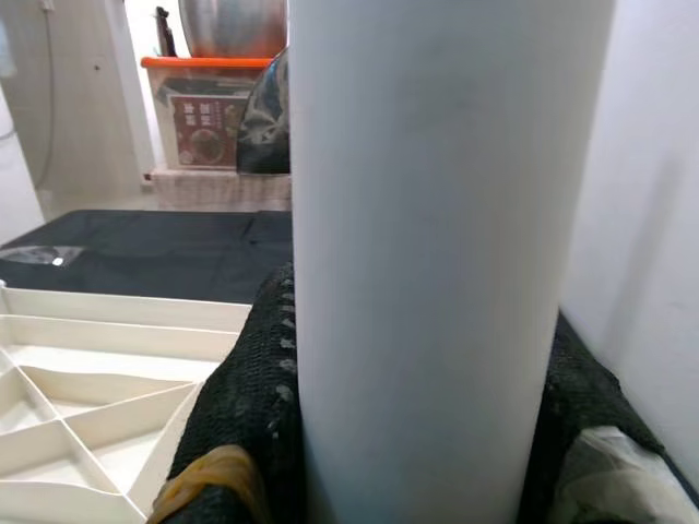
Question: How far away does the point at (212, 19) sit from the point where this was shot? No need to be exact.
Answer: 35 inches

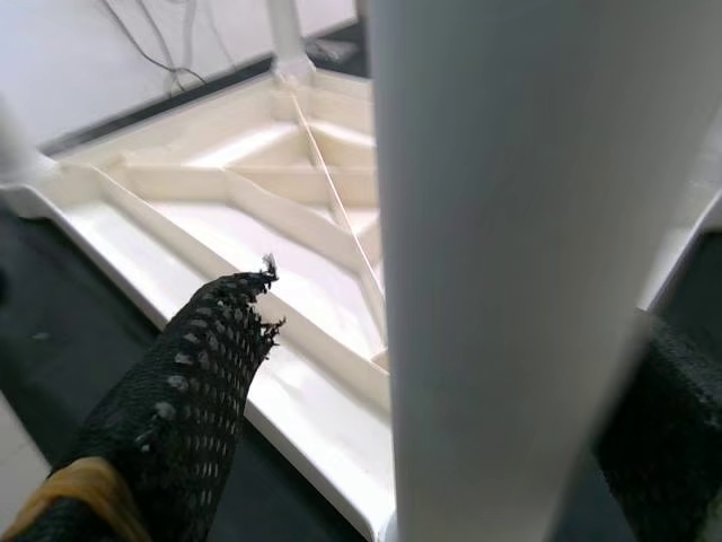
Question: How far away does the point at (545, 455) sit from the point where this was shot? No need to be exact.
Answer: 3 inches

